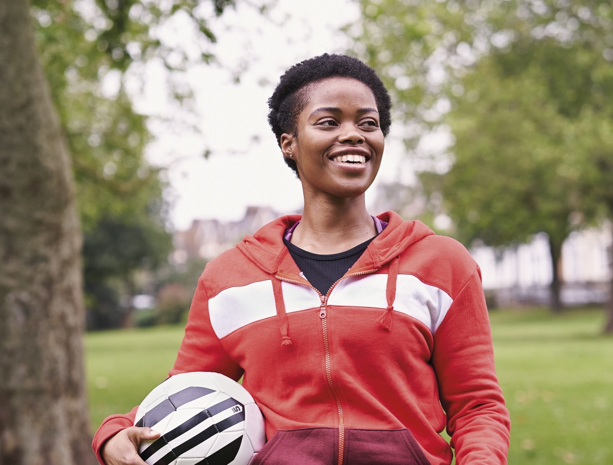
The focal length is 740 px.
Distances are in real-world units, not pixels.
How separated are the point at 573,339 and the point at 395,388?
23.3 meters

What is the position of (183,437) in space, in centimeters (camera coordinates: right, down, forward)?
(-38, 63, 226)

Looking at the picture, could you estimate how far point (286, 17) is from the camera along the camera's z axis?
27.9 feet

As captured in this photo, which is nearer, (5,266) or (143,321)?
(5,266)

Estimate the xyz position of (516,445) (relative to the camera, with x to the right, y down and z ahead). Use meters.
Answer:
(2.49, 2.53, 8.73)

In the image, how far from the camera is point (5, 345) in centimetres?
598

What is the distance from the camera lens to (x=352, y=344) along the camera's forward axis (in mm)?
2225

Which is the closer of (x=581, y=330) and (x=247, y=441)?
(x=247, y=441)

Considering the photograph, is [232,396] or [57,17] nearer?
[232,396]

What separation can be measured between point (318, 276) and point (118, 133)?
11528 millimetres

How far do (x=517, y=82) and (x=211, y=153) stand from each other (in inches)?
550

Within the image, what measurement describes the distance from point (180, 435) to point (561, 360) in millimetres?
16651

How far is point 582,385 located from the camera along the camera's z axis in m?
13.4

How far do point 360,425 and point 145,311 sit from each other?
50.6 meters

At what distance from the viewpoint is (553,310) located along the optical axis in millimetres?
39656

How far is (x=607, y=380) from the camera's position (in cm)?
1392

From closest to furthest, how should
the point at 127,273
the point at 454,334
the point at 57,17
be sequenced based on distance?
1. the point at 454,334
2. the point at 57,17
3. the point at 127,273

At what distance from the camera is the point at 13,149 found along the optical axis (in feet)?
19.9

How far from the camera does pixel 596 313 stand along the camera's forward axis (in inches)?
1508

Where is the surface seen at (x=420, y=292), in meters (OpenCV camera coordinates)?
(0.35, 0.19, 2.27)

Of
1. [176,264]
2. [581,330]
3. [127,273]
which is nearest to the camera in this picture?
[581,330]

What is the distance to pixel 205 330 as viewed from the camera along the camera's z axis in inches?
98.6

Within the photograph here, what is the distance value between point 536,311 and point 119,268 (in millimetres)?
24724
